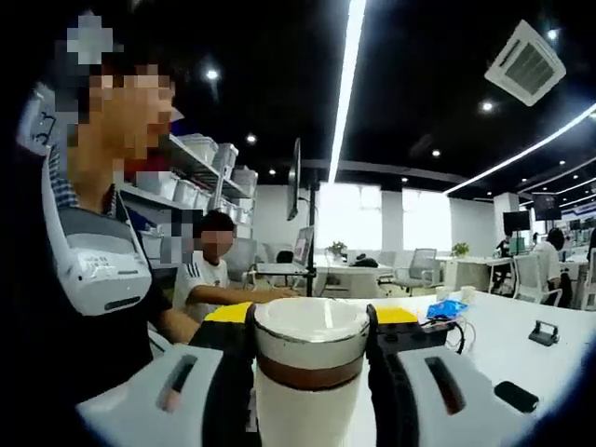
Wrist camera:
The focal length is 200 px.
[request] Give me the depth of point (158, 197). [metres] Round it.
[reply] 1.2
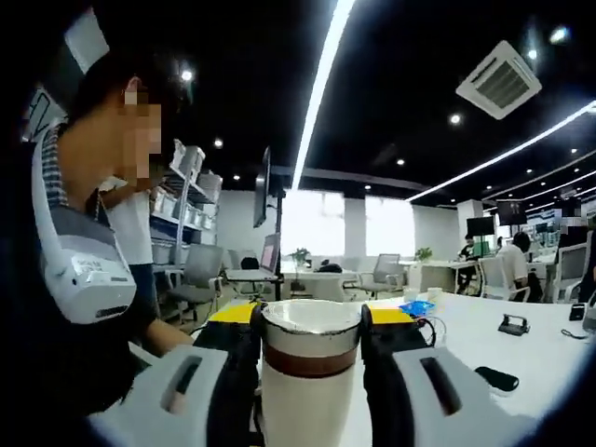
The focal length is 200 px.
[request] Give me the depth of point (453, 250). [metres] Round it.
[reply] 4.7
